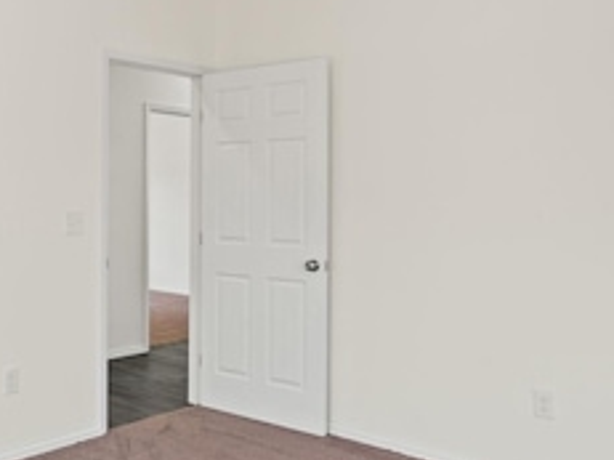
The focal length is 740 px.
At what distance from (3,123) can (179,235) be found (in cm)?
592

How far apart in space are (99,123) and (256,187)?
1.01 m

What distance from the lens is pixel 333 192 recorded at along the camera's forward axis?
4157 millimetres

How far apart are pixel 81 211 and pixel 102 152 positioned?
0.34 meters

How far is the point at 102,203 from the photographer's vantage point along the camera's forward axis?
12.5 ft

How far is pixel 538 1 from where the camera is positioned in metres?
3.59

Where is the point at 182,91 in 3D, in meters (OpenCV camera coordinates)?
(-1.15, -1.25, 6.56)

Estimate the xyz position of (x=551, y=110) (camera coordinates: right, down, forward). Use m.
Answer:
(0.99, -0.53, 3.59)

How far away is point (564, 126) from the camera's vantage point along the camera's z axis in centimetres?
356

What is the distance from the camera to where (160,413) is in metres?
4.32

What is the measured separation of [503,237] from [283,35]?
1621 millimetres

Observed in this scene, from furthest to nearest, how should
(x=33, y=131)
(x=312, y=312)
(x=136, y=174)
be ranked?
(x=136, y=174) → (x=312, y=312) → (x=33, y=131)

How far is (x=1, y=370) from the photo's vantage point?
3318mm

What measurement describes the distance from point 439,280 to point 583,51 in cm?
118

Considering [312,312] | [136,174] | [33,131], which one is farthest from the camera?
[136,174]

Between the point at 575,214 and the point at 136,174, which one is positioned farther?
the point at 136,174

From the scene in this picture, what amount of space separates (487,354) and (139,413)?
1.90m

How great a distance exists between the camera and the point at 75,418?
3.70m

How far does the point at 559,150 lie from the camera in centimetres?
358

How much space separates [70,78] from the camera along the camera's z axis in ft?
11.7

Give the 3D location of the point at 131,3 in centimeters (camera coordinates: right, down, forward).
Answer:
(-97, -125, 394)

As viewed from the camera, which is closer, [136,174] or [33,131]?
[33,131]
